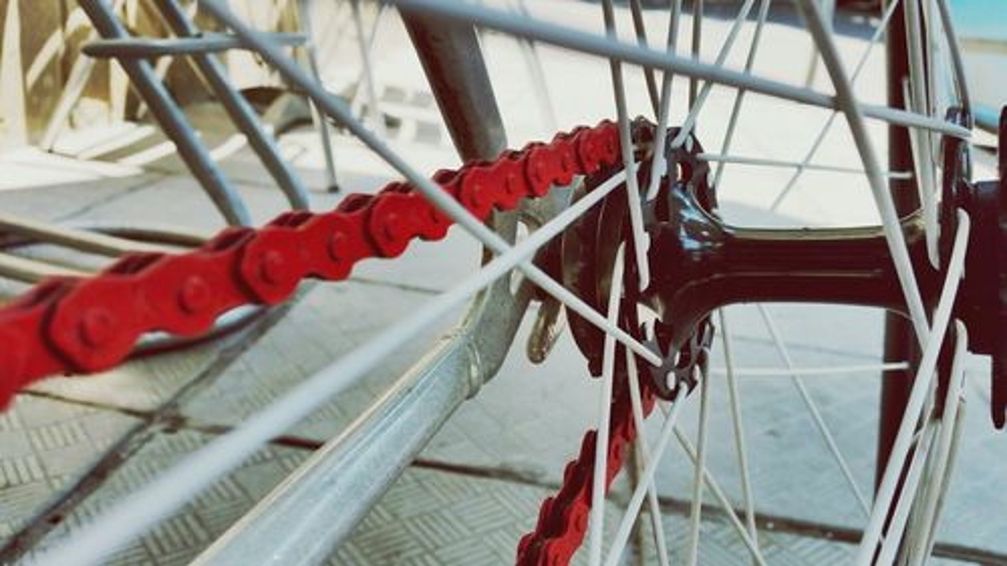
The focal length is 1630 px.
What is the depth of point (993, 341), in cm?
57.0
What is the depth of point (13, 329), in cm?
37.8
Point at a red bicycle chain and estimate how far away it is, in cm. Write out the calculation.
Position in the image: (579, 486)
Opposite edges: (534, 564), (645, 381)
Size in pixels = sqrt((645 - 534)^2 + (564 - 381)^2) = 214 px
Real size: about 7.5 cm
Depth = focal length * real size / size in pixels = 1630 * 7.5 / 214 = 57.1 cm
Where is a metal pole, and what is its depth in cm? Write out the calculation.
Position in the image: (458, 83)
Opposite edges: (427, 15), (492, 158)
Size in pixels = sqrt((492 - 427)^2 + (158 - 15)^2) = 157 px
Real size: about 6.4 cm
Depth = focal length * real size / size in pixels = 1630 * 6.4 / 157 = 66.4 cm
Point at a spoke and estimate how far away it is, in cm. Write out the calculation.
Position in the image: (738, 428)
Opposite edges: (722, 309), (756, 544)
Size in pixels = sqrt((756 - 722)^2 + (544 - 309)^2) = 237 px
Real size: about 9.1 cm
Depth = focal length * real size / size in pixels = 1630 * 9.1 / 237 = 62.6 cm
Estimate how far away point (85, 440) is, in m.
0.843
